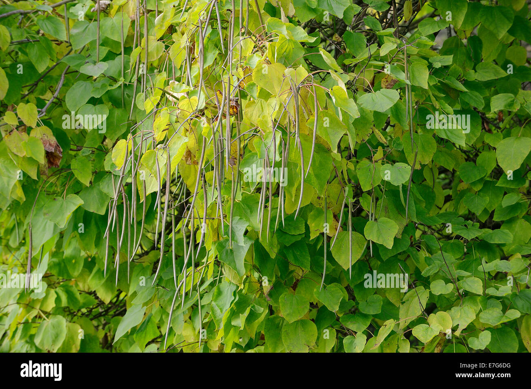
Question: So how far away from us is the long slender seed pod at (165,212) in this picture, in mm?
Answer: roughly 1660 mm

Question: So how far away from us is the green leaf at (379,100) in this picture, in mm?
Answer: roughly 1839 mm

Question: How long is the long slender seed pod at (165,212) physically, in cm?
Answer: roughly 37.3 cm

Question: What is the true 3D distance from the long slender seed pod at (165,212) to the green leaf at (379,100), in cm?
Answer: roughly 70.9 cm

